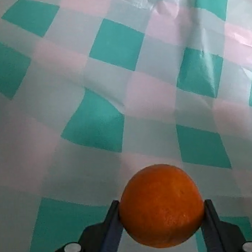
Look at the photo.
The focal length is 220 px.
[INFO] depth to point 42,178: 15cm
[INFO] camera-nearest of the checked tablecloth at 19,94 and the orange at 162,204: The orange
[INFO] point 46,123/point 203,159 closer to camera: Point 46,123
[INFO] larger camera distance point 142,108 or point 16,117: Point 142,108
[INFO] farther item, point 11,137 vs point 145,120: Point 145,120
